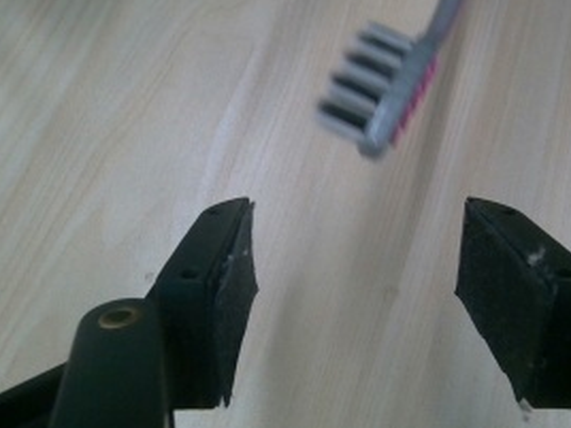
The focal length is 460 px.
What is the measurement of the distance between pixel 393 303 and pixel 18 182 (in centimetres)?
14.2

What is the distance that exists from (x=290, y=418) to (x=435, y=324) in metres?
0.059

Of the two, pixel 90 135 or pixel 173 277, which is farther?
pixel 90 135

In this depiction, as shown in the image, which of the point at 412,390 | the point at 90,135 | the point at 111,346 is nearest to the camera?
the point at 111,346

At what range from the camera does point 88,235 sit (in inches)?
6.63

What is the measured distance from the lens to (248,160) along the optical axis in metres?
0.175

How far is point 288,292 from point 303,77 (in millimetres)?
85

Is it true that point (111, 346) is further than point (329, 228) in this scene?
No

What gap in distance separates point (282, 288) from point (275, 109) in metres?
0.069

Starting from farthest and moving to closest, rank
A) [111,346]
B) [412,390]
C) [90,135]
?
[90,135], [412,390], [111,346]

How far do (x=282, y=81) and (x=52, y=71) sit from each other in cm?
8.9

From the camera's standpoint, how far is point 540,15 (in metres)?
0.193

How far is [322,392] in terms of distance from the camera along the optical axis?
0.156 m

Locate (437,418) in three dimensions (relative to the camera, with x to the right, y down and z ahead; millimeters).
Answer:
(51, 69, 154)

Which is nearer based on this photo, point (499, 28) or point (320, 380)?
point (320, 380)

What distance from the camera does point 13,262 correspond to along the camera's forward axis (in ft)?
0.544

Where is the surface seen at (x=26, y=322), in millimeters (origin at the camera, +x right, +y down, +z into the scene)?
(-87, 37, 161)

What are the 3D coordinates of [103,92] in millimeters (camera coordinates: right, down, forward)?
(-70, -47, 181)

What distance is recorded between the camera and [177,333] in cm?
7.3

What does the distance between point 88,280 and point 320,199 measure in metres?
0.086

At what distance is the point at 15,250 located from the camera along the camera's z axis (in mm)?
167

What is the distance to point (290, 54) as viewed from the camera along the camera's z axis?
0.611 feet

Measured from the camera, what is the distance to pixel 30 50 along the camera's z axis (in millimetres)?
186
